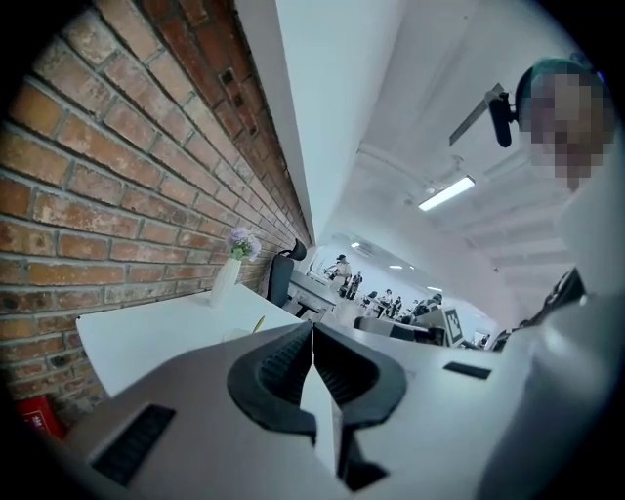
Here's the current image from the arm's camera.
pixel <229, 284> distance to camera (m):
0.5
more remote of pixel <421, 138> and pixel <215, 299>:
pixel <421, 138>
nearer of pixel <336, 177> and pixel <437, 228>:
pixel <336, 177>
